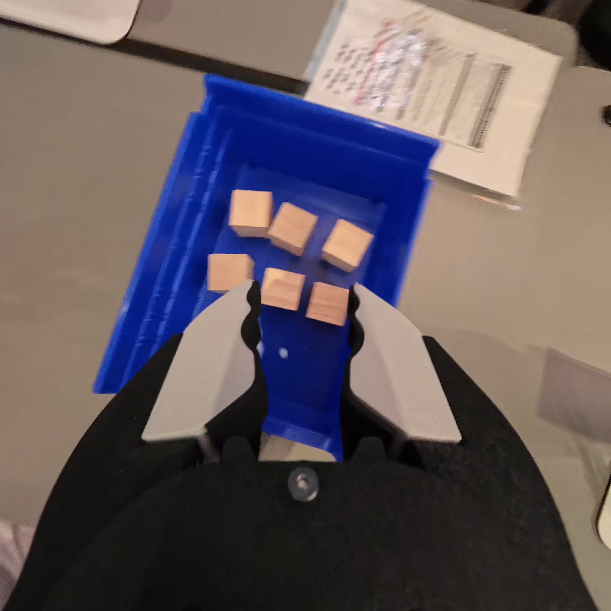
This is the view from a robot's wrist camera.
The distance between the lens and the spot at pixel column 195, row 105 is 13 in.
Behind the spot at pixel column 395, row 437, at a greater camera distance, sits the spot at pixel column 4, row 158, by 10 in.
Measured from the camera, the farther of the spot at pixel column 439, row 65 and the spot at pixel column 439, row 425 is the spot at pixel column 439, row 65.
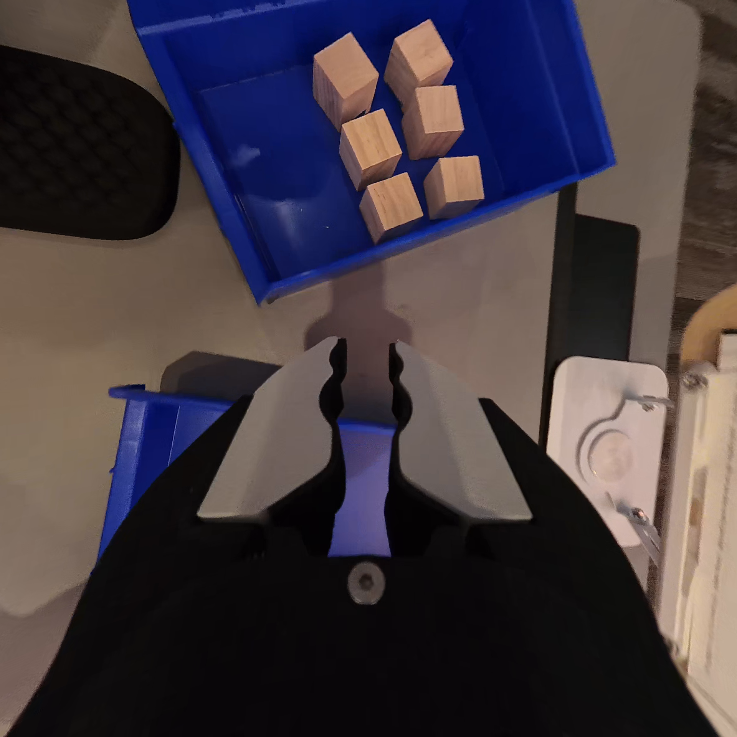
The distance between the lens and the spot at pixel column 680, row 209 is 15 in.
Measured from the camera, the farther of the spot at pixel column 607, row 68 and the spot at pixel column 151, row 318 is the spot at pixel column 607, row 68.
